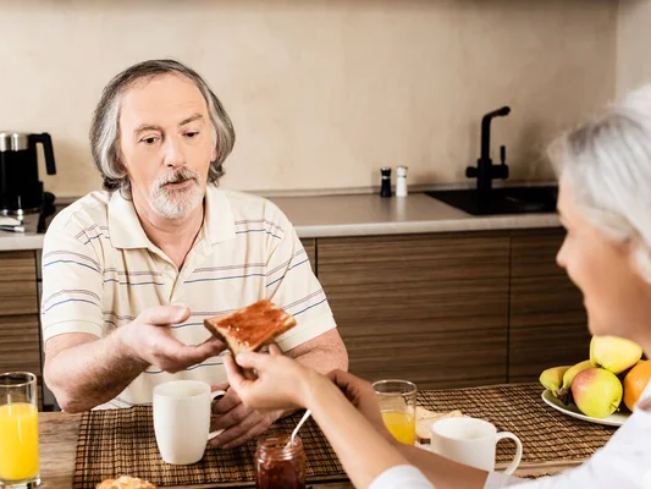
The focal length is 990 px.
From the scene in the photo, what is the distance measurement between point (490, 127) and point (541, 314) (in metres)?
0.84

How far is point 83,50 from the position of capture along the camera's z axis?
138 inches

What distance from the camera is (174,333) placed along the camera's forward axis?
2.19 m

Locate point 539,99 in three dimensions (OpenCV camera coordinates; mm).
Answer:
(827, -560, 3858)

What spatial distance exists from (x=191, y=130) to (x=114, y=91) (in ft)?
0.67

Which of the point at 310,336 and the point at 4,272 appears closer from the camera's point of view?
the point at 310,336

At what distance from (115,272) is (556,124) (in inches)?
88.3

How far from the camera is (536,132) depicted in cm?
387

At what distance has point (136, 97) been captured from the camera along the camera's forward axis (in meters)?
2.18

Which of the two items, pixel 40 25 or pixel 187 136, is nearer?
pixel 187 136

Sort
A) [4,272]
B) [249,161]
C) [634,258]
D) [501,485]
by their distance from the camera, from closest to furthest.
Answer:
1. [634,258]
2. [501,485]
3. [4,272]
4. [249,161]

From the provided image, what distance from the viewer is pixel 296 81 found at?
3667 millimetres

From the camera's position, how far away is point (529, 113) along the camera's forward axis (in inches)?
152

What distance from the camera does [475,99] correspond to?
3.81m

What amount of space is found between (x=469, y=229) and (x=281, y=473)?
1.93 meters

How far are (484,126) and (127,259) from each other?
6.19ft

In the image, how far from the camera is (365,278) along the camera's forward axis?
3199mm

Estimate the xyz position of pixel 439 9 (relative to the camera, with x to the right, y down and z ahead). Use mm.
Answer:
(425, -881, 3728)

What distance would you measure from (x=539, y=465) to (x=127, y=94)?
120 cm

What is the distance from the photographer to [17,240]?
295 centimetres

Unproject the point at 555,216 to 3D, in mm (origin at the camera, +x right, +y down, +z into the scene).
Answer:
(758, -91, 3288)

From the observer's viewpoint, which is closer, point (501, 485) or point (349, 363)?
point (501, 485)

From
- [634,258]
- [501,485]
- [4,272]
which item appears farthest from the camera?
[4,272]
